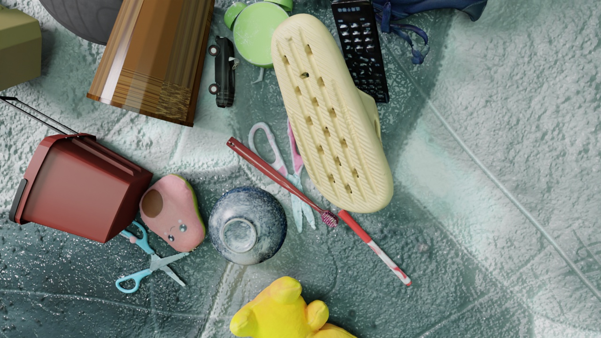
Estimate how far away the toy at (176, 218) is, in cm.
60.8
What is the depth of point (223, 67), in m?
0.559
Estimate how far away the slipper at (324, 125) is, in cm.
55.2
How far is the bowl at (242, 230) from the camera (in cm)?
59.7
